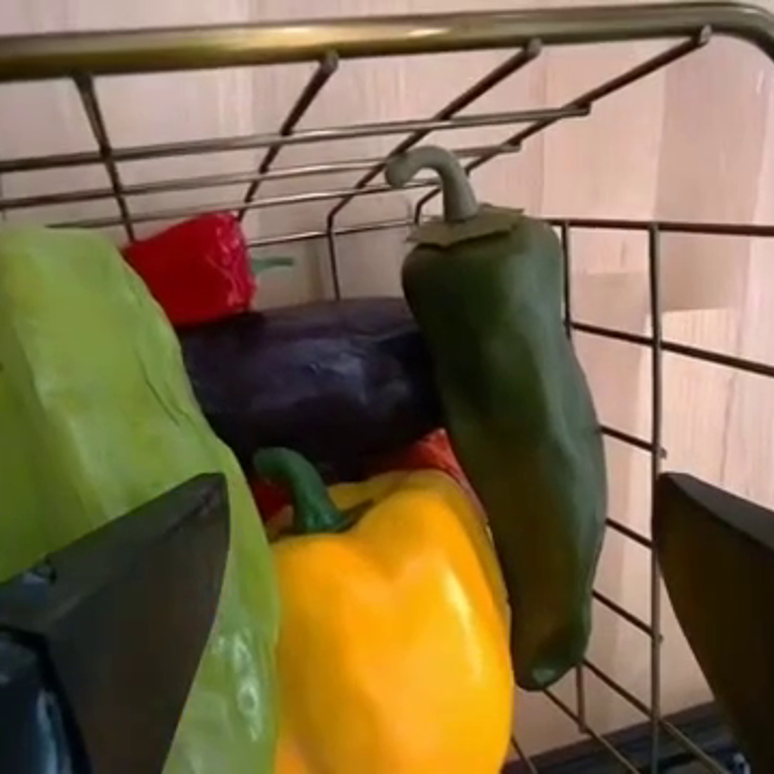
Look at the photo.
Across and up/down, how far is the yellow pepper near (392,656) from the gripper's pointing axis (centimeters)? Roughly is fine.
1 centimeter to the left, 5 centimeters down.
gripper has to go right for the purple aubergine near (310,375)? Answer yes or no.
No.
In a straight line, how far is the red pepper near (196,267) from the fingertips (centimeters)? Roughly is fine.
About 11 centimeters.
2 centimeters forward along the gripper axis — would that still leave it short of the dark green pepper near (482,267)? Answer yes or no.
Yes.
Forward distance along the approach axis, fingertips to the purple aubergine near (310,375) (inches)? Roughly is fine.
About 3 inches.
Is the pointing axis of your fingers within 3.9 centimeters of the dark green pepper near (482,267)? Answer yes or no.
Yes.
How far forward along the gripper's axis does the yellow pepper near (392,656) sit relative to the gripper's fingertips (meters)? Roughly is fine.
About 0.02 meters.
